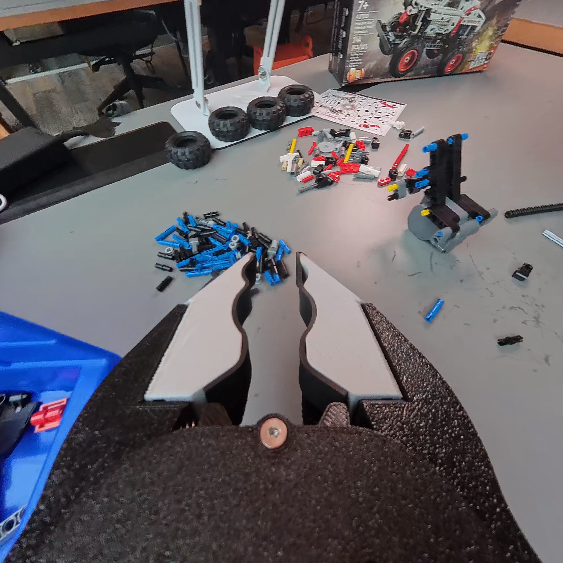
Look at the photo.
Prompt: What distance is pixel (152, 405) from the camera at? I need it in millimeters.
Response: 61 mm.

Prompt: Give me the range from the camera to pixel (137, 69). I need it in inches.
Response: Maybe 81.7 in.

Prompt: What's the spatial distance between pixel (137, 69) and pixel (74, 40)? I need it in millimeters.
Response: Best guess: 1346 mm.

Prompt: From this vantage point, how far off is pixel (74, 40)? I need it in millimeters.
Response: Estimated at 1042 mm.

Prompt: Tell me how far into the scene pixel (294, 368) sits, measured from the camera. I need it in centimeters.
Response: 17.2 cm from the camera.

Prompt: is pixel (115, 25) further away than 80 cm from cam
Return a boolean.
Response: true

